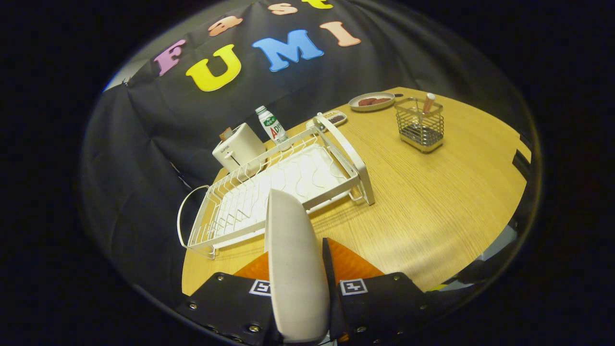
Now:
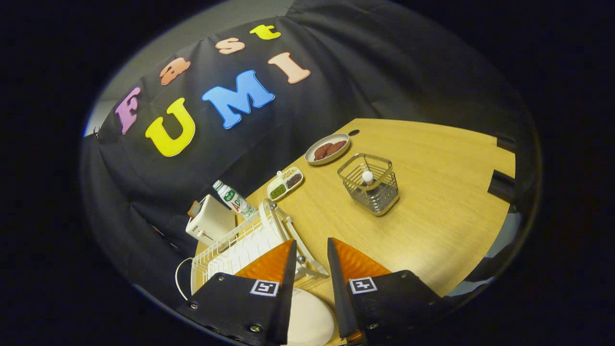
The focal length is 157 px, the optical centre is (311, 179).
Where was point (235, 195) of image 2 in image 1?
[276, 121]
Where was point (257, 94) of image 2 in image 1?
[307, 49]
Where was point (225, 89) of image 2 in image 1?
[276, 40]
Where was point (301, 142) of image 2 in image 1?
[343, 96]
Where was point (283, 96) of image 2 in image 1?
[332, 55]
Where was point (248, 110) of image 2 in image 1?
[296, 60]
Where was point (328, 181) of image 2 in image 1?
[372, 123]
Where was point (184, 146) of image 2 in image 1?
[226, 82]
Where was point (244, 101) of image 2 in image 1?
[294, 52]
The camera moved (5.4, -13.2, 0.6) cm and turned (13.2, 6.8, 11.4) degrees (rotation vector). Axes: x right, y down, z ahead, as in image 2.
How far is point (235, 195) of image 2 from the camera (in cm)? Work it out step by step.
Match in image 1: (276, 121)
Lens distortion: too large to triangulate
Depth by eye ≈ 48.6 cm
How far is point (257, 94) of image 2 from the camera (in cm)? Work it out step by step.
Match in image 1: (307, 49)
Lens distortion: too large to triangulate
Depth by eye ≈ 74.3 cm
